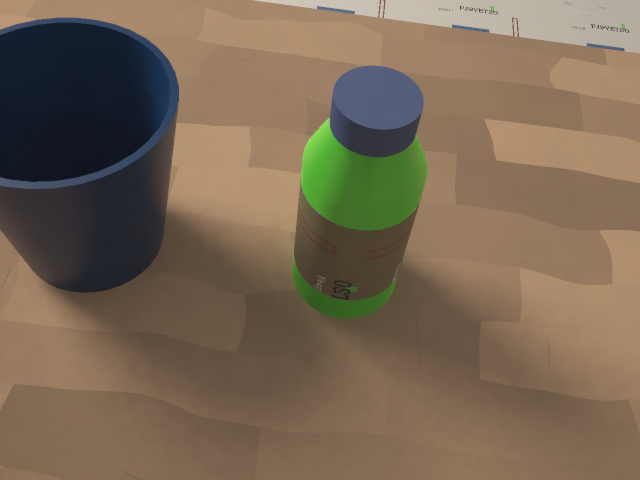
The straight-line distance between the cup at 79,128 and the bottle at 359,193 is 13.9 centimeters.
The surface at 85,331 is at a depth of 30.0 centimeters.
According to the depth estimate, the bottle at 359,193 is 25.1 centimeters from the camera.
